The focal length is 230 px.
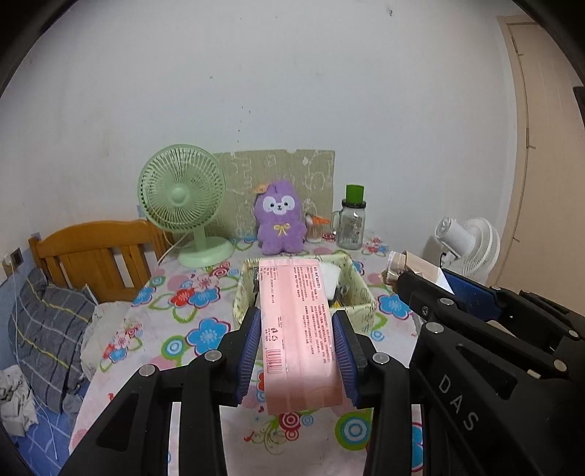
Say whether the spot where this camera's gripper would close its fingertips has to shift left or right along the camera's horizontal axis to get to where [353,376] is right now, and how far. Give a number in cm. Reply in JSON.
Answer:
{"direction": "right", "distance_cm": 2.1}

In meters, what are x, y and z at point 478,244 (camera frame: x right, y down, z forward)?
(0.677, -0.042, 0.625)

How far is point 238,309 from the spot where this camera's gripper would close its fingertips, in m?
0.178

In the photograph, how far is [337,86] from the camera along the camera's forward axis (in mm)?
550

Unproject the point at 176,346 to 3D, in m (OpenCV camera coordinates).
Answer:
(-0.206, 0.158, 0.331)

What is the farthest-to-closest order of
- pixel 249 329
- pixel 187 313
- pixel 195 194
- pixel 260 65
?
pixel 260 65 → pixel 195 194 → pixel 187 313 → pixel 249 329

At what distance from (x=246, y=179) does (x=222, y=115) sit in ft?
0.730

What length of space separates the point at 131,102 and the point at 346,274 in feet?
2.721

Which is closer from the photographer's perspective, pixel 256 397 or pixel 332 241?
pixel 256 397

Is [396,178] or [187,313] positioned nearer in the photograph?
[187,313]

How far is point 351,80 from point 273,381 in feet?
2.578

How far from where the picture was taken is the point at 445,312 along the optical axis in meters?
0.074

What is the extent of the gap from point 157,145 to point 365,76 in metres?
0.709

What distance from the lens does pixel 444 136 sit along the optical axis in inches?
25.49

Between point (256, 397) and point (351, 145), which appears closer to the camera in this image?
point (256, 397)

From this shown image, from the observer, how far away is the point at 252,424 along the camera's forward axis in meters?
0.225

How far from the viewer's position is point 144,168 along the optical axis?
0.393 meters

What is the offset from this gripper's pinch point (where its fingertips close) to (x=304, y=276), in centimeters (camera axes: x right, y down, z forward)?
(0.6, -2.2, 0.5)

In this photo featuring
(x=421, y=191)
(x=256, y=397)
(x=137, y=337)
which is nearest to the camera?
(x=256, y=397)

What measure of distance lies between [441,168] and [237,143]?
30.05 inches

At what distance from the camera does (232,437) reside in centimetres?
20.4

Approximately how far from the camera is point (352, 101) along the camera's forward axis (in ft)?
1.897

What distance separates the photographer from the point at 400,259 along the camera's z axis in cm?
14.1

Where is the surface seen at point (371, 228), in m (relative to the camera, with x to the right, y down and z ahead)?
(0.284, -0.099, 0.794)

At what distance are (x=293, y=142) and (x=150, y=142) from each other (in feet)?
1.531

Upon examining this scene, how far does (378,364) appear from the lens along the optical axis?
6.8 cm

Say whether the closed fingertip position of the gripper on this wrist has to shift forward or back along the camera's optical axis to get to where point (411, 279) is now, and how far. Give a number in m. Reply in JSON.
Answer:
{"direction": "back", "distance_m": 0.019}
